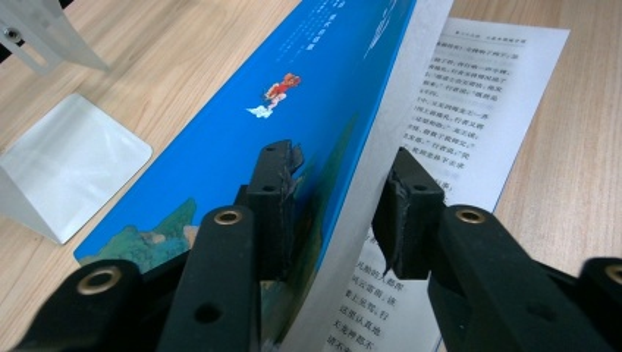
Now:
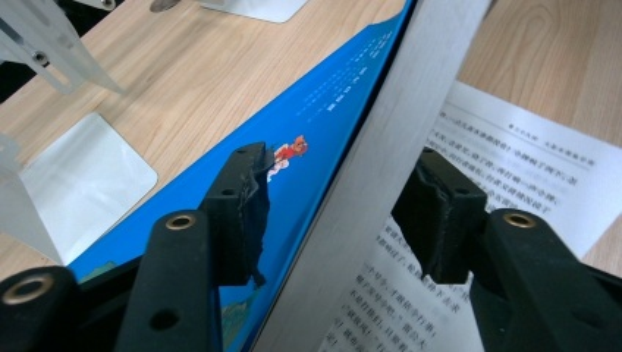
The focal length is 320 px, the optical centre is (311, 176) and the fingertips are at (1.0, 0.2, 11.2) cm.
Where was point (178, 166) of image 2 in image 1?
[172, 138]
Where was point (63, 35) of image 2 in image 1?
[37, 11]
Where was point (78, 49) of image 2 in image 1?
[54, 27]
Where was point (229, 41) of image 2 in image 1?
[213, 16]
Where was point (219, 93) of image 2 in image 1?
[207, 66]
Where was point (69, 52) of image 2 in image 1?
[45, 29]
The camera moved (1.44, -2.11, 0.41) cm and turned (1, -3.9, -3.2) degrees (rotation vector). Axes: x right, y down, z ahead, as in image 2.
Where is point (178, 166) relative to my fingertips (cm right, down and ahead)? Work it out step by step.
Match in image 1: (172, 138)
Lens distortion: small
Corrected for the turn = (172, 138) rotated by (-1, 3.9, 3.2) degrees = (200, 138)
Disparity in y = 138 - 166 = -28 px
Pixels from centre = 138 - 176 = -38 px
Depth = (focal length * move down - pixels from centre * move ahead) / disparity = (320 * (-2.11) - (-38) * 0.41) / (-28) = (-675.2 - (-15.58)) / (-28) = -659.62 / (-28) = 23.6 cm
Right of the camera = (x - centre x) * depth / focal length = (178 - 311) * 23.6 / 320 = -9.8 cm
Down from the camera = (y - centre y) * depth / focal length = (166 - 176) * 23.6 / 320 = -0.7 cm
From the fingertips = (right, down, depth) - fingertips = (-9.8, -0.7, 23.6) - (1.0, 0.2, 11.2) = (-10.8, -0.9, 12.4) cm
Between the fingers? no
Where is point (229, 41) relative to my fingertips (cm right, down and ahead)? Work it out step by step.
Match in image 1: (213, 16)
Lens distortion: small
Corrected for the turn = (213, 16) rotated by (-1, 3.9, 3.2) degrees = (246, 21)
Disparity in y = 21 - 41 = -20 px
Pixels from centre = 21 - 176 = -155 px
Depth = (focal length * move down - pixels from centre * move ahead) / disparity = (320 * (-2.11) - (-155) * 0.41) / (-20) = (-675.2 - (-63.55)) / (-20) = -611.65 / (-20) = 30.6 cm
Right of the camera = (x - centre x) * depth / focal length = (229 - 311) * 30.6 / 320 = -7.8 cm
Down from the camera = (y - centre y) * depth / focal length = (41 - 176) * 30.6 / 320 = -12.9 cm
From the fingertips = (right, down, depth) - fingertips = (-7.8, -12.9, 30.6) - (1.0, 0.2, 11.2) = (-8.8, -13.1, 19.4) cm
Between the fingers? no
